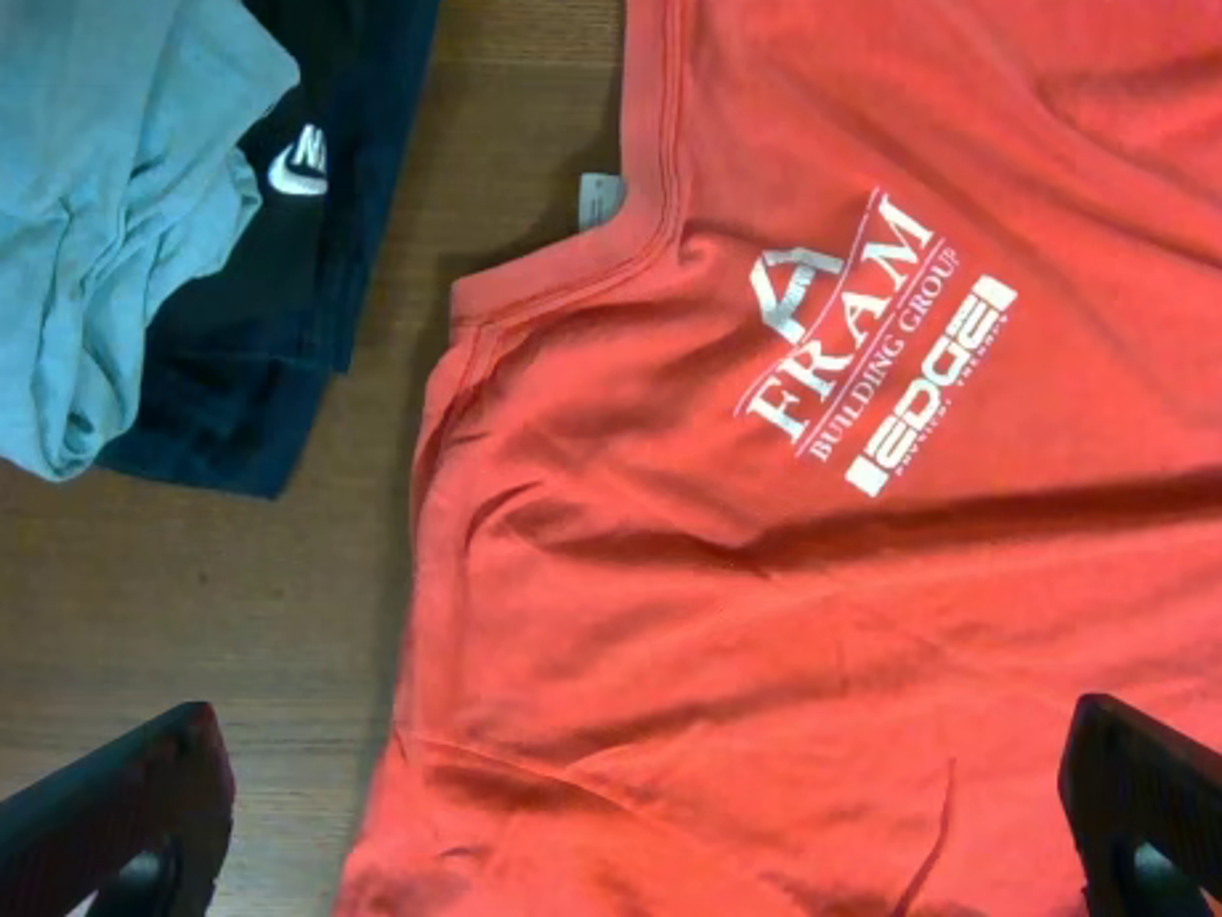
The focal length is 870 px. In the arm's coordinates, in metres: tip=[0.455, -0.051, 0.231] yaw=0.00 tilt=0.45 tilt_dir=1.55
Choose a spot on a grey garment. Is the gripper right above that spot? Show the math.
Grey garment: pixel (33, 91)
Where the gripper would land: (641, 526)
Offset right in the picture ~ -0.174 m
Offset up in the picture ~ 0.130 m
Picture right, in the arm's axes = (cos(yaw), sin(yaw)) = (cos(0.00), sin(0.00)) = (1.000, 0.000)
Picture up, in the arm's axes = (-sin(yaw), cos(yaw)) = (0.000, 1.000)
Move = offset right * picture right + offset up * picture up = -0.174 * (1.000, 0.000) + 0.130 * (0.000, 1.000) = (-0.174, 0.130) m
Target = tip + move = (0.455, -0.051) + (-0.174, 0.130) = (0.281, 0.079) m
Distance to move = sqrt((-0.174)**2 + 0.130**2) = 0.217 m
Lined up (within 0.02 m)? 0.217 >= 0.02, so no
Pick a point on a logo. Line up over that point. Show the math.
Logo: pixel (298, 163)
Where the gripper would land: (641, 526)
Offset right in the picture ~ -0.115 m
Offset up in the picture ~ 0.123 m
Picture right, in the arm's axes = (cos(yaw), sin(yaw)) = (cos(0.00), sin(0.00)) = (1.000, 0.000)
Picture up, in the arm's axes = (-sin(yaw), cos(yaw)) = (0.000, 1.000)
Move = offset right * picture right + offset up * picture up = -0.115 * (1.000, 0.000) + 0.123 * (0.000, 1.000) = (-0.115, 0.123) m
Target = tip + move = (0.455, -0.051) + (-0.115, 0.123) = (0.340, 0.072) m
Distance to move = sqrt((-0.115)**2 + 0.123**2) = 0.168 m
Lined up before the move (within 0.02 m)? 0.168 >= 0.02, so no
